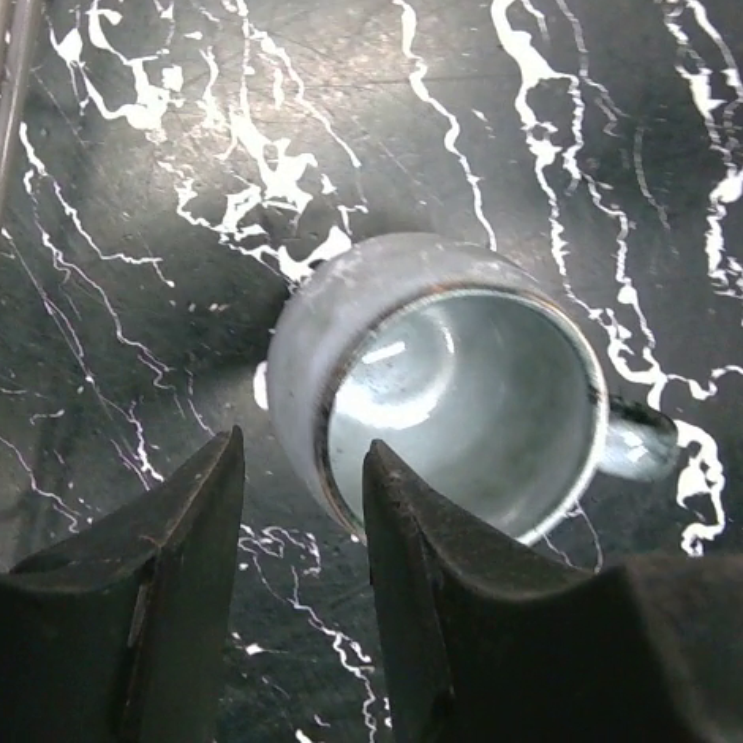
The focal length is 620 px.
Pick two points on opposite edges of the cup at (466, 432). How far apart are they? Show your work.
Physical size ≈ 10.0 cm
Endpoints: (314, 275), (555, 524)
Apparent size = √((555 − 314)² + (524 − 275)²) = 347 px
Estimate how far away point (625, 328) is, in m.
0.254
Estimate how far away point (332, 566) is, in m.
0.268
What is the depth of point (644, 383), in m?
0.263
